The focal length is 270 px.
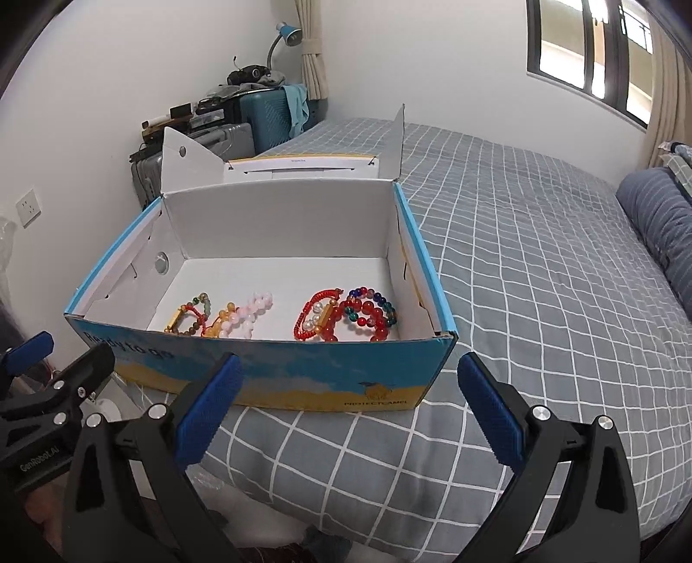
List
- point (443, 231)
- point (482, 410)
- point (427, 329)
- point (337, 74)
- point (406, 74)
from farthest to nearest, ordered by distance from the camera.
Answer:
point (337, 74), point (406, 74), point (443, 231), point (427, 329), point (482, 410)

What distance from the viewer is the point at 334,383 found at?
0.173 metres

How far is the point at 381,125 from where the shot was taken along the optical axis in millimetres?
1040

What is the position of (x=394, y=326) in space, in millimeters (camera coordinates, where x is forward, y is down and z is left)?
(284, 49, -44)

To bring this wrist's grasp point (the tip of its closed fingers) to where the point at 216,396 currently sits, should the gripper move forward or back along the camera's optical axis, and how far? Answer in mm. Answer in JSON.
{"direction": "back", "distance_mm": 50}

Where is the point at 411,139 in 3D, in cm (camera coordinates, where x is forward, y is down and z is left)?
(93.8, -56.7, -23.3)

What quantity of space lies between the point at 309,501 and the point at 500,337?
259 millimetres

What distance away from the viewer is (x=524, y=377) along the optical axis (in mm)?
230

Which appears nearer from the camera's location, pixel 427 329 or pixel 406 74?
pixel 427 329

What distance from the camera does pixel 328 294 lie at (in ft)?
1.044

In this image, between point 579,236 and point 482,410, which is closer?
point 482,410

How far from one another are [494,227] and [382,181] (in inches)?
11.93

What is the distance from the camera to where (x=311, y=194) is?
0.314 meters

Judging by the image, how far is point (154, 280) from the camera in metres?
0.289

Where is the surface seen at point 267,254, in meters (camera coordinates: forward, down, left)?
(0.373, -0.039, 0.124)

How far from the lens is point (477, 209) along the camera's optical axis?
54.0 centimetres

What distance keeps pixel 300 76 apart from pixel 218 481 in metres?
1.473

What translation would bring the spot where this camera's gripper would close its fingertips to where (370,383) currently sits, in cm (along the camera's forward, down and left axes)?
(4.5, 3.3, -1.0)

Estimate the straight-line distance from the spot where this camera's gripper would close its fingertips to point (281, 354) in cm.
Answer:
4.6

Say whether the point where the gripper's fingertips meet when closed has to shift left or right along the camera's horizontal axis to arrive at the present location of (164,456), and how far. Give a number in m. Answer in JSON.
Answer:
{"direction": "left", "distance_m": 0.049}

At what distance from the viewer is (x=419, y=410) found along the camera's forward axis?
8.48 inches

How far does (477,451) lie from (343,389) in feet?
0.440

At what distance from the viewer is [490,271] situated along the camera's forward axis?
362 millimetres

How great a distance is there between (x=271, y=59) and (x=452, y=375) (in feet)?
5.122

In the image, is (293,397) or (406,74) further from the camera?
(406,74)

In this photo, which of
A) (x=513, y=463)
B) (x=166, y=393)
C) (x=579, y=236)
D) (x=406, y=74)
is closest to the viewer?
(x=513, y=463)

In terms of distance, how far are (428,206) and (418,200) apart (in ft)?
0.109
